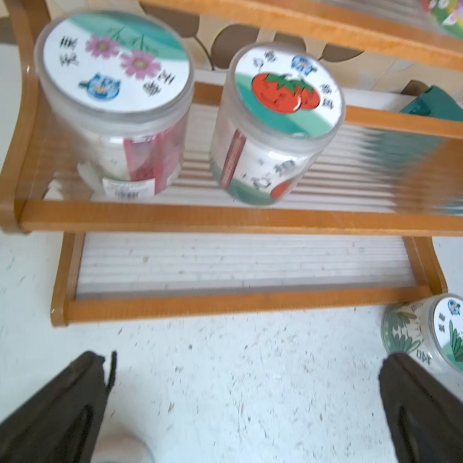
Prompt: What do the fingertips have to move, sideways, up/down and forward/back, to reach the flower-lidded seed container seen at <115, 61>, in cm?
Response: 7.3 to the left, 8.1 up, 11.5 forward

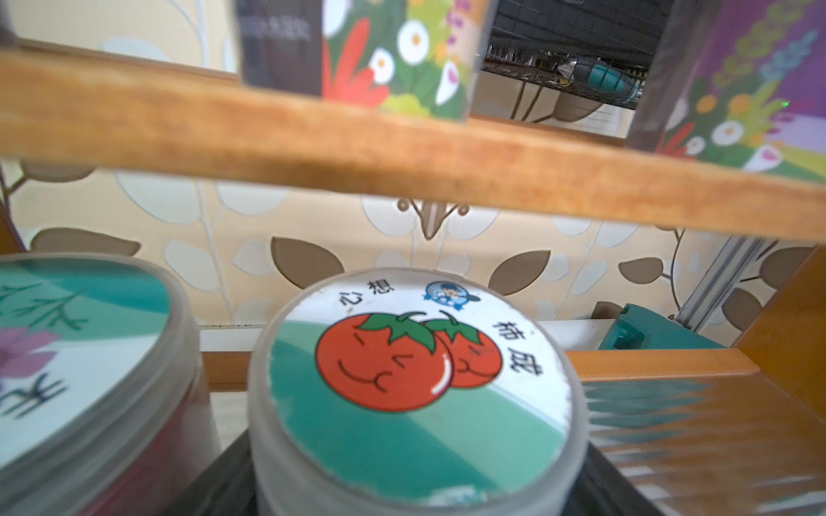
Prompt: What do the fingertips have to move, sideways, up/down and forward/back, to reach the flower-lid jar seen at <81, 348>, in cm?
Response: 7.3 to the left, 4.3 up, 1.4 back

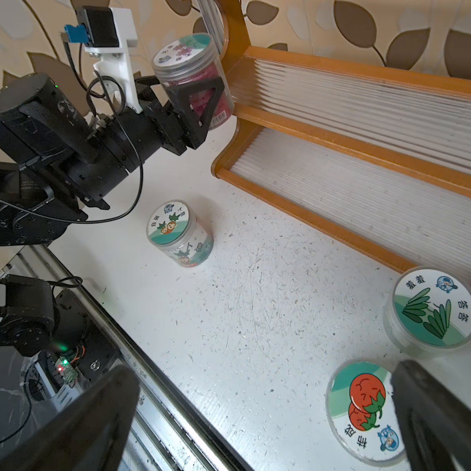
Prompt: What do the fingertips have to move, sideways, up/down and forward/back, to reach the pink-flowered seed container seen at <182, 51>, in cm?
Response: 10.2 to the left, 12.9 up, 33.5 forward

